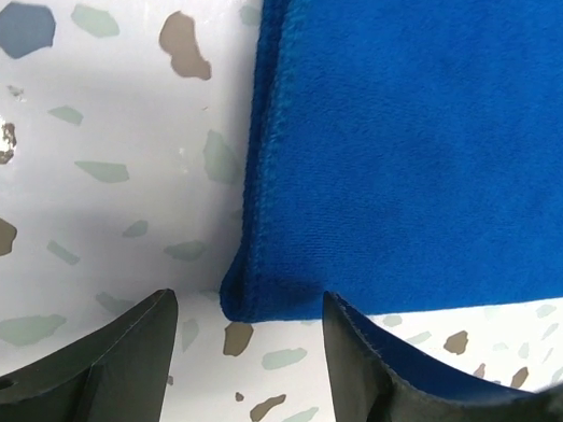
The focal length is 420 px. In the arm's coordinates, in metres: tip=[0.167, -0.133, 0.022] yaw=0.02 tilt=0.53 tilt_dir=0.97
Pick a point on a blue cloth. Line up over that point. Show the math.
Blue cloth: pixel (427, 162)
Spot straight below the gripper: (243, 293)
Error right in the image ≈ 0.072 m
Error up in the image ≈ 0.044 m
Image right, in the arm's axes = (cos(yaw), sin(yaw)) = (cos(0.02), sin(0.02)) = (1.000, 0.020)
Image up, in the arm's axes = (-sin(yaw), cos(yaw)) = (-0.020, 1.000)
Move = error right · image right + error up · image up = 0.072 · (1.000, 0.020) + 0.044 · (-0.020, 1.000) = (0.071, 0.045) m
Target = tip + move = (0.167, -0.133) + (0.071, 0.045) = (0.238, -0.088) m
Length of the move = √(0.071² + 0.045²) = 0.084 m
Lined up before the move (within 0.02 m)? 0.084 ≥ 0.02, so no
